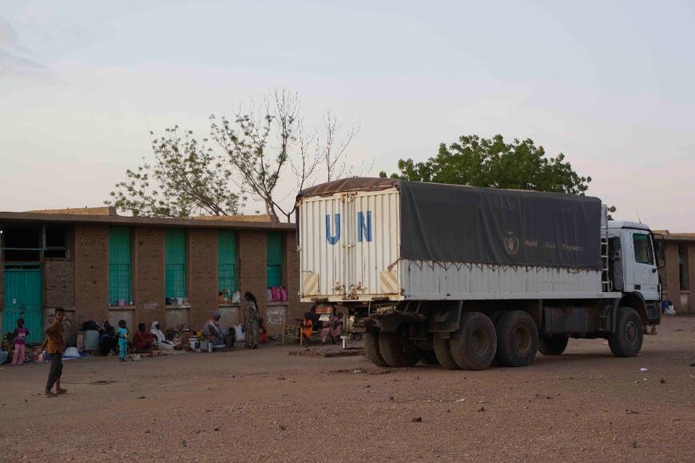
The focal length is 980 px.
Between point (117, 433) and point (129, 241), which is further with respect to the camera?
point (129, 241)

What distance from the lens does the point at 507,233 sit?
18781 mm

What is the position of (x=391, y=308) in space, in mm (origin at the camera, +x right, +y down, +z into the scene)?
(753, 1326, 17000)

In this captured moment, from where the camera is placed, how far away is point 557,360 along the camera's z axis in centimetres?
2078

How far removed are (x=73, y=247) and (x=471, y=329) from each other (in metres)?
11.7

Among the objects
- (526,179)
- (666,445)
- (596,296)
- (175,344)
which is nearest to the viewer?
(666,445)

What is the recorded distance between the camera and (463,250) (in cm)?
1800

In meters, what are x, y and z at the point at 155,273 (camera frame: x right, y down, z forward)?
(-5.22, 1.15, 26.73)

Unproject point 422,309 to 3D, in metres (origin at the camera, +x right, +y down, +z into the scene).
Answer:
(1.36, 1.41, 17.94)

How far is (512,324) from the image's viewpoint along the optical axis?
1866cm

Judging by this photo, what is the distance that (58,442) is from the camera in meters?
10.7

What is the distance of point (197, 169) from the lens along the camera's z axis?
51.5 meters

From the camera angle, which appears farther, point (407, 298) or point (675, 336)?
point (675, 336)

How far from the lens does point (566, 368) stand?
18.4 meters

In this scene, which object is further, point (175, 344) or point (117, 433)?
point (175, 344)

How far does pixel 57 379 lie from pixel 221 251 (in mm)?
13268

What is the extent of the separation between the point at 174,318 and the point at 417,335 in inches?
421

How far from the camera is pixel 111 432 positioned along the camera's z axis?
11.3m

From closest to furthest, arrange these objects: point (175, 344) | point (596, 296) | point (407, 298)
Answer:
point (407, 298) → point (596, 296) → point (175, 344)

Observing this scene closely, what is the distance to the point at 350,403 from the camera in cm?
1334

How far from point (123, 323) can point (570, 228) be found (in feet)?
35.0

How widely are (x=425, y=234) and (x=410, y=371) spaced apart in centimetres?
275

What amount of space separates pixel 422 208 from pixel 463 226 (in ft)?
3.77
